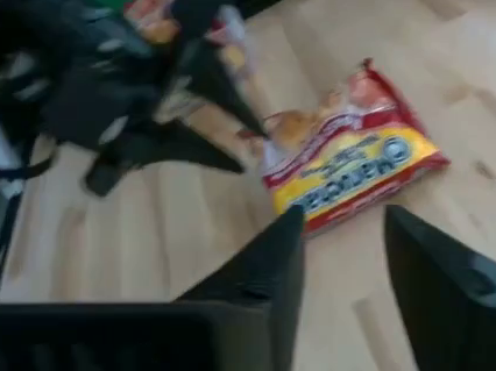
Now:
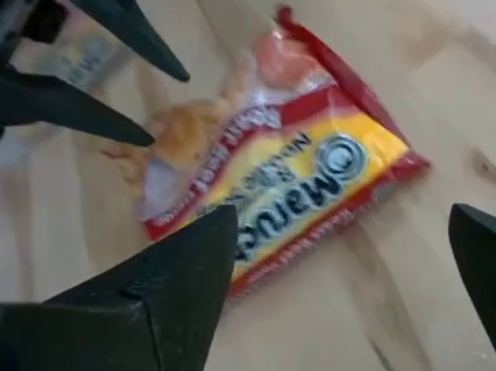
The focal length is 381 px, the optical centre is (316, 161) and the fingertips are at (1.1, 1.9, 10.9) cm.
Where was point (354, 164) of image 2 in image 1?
[405, 154]
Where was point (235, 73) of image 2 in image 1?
[333, 94]
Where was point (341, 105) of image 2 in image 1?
[399, 121]
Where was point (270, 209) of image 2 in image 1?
[351, 173]
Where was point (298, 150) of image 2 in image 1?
[371, 142]
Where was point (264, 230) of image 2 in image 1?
[345, 185]
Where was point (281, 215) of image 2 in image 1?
[357, 177]
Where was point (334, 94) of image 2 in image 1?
[395, 114]
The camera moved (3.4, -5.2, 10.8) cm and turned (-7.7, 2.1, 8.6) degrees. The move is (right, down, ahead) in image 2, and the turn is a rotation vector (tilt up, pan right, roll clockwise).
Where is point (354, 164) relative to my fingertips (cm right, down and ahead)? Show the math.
Match in image 1: (405, 154)
Lens distortion: small
Without the rotation = (405, 154) rotated by (7.7, -2.1, -8.6) degrees = (386, 90)
Parallax in y = 90 - 164 = -74 px
Pixels from centre = 90 - 161 = -71 px
Depth = (focal length * move down - pixels from centre * move ahead) / parallax = (381 * (-5.2) - (-71) * 10.8) / (-74) = (-1981.2 - (-766.8)) / (-74) = -1214.4 / (-74) = 16.4 cm
Right of the camera = (x - centre x) * depth / focal length = (354 - 316) * 16.4 / 381 = 1.6 cm
Down from the camera = (y - centre y) * depth / focal length = (164 - 161) * 16.4 / 381 = 0.1 cm
Offset = (right, down, depth) - fingertips = (1.6, 0.1, 16.4) - (1.1, 1.9, 10.9) = (0.5, -1.8, 5.5) cm
Would the fingertips close on that exact spot? no
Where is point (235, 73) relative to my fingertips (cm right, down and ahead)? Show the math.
Match in image 1: (333, 94)
Lens distortion: small
Without the rotation = (333, 94) rotated by (7.7, -2.1, -8.6) degrees = (305, 39)
Parallax in x = 305 - 235 = 70 px
Pixels from centre = 305 - 316 = -11 px
Depth = (focal length * move right - pixels from centre * move ahead) / parallax = (381 * 3.4 - (-11) * 10.8) / 70 = (1295.4 - (-118.8)) / 70 = 1414.2 / 70 = 20.2 cm
Right of the camera = (x - centre x) * depth / focal length = (235 - 316) * 20.2 / 381 = -4.3 cm
Down from the camera = (y - centre y) * depth / focal length = (73 - 161) * 20.2 / 381 = -4.7 cm
Offset = (right, down, depth) - fingertips = (-4.3, -4.7, 20.2) - (1.1, 1.9, 10.9) = (-5.4, -6.6, 9.3) cm
Would the fingertips close on that exact spot? no
